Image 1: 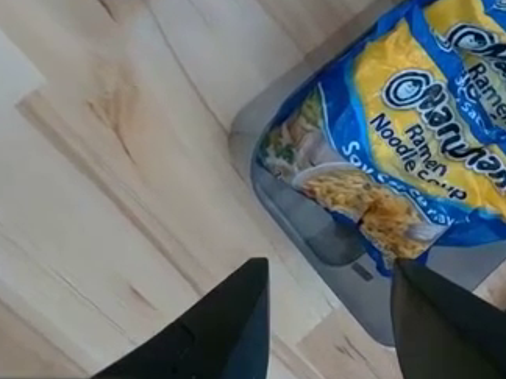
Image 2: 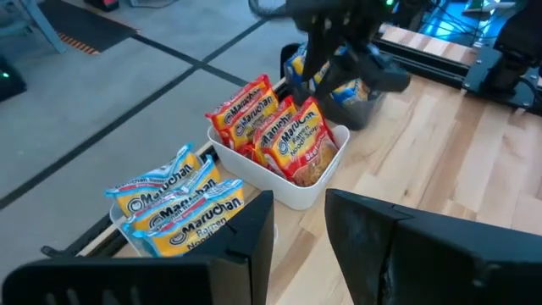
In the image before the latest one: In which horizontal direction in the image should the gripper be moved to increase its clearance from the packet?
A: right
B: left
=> B
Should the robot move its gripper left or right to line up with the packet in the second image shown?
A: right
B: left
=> B
